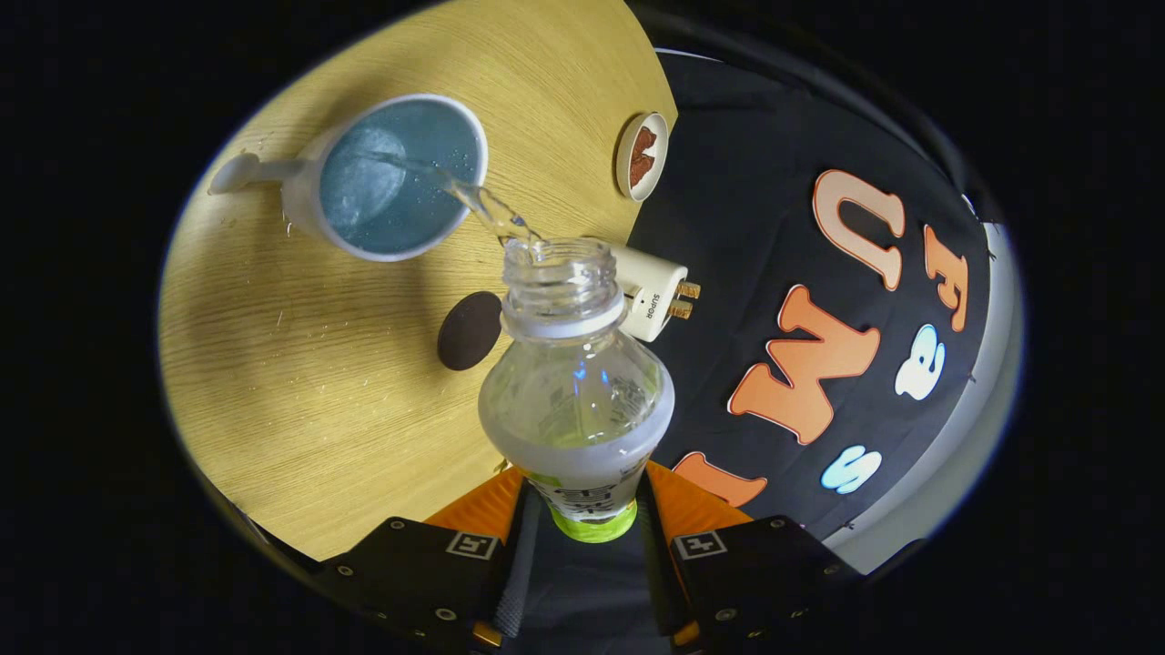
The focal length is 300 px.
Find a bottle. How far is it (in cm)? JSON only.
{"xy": [576, 398], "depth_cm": 7.6}
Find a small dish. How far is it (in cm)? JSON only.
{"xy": [649, 121], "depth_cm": 35.9}
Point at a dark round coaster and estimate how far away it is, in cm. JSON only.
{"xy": [471, 328], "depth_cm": 34.8}
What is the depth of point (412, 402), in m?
0.312
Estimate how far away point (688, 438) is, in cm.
68.5
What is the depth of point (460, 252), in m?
0.278
